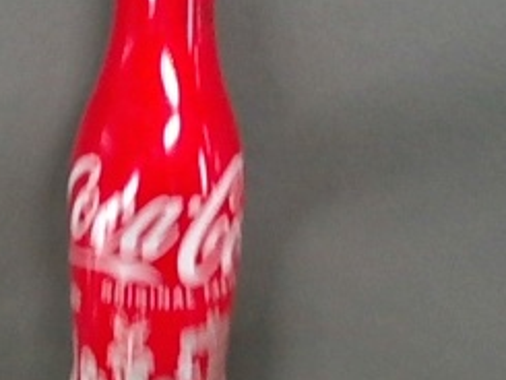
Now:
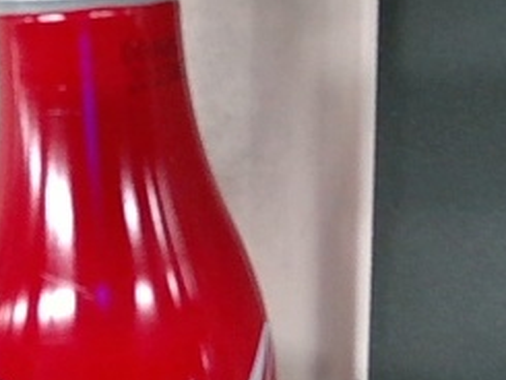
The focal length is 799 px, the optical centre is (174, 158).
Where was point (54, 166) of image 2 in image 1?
moved
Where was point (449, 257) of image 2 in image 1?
out of view
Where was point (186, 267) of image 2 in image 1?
moved
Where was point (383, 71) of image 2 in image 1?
out of view
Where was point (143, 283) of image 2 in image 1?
moved
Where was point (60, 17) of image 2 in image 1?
moved
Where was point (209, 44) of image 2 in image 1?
out of view
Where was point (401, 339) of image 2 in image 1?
out of view
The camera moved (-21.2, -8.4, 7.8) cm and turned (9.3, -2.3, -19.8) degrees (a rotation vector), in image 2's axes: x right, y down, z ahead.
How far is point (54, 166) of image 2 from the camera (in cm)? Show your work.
In image 1: it moved, so can't triangulate
Depth ~ 10.8 cm
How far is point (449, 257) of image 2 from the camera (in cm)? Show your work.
In image 1: out of view, so can't triangulate
Depth ~ 17.8 cm
